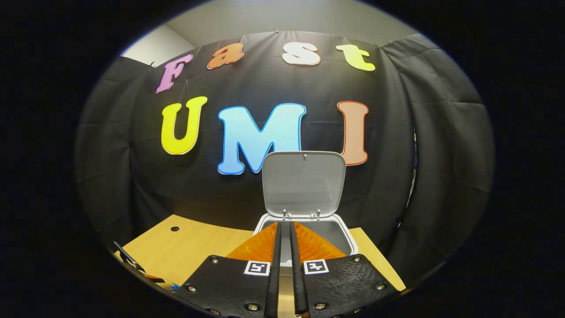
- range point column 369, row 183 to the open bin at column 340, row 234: 40.8 centimetres
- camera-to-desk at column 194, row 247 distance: 39.4 centimetres
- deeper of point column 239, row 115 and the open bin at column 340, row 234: Point column 239, row 115
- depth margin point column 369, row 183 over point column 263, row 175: 25.6 centimetres
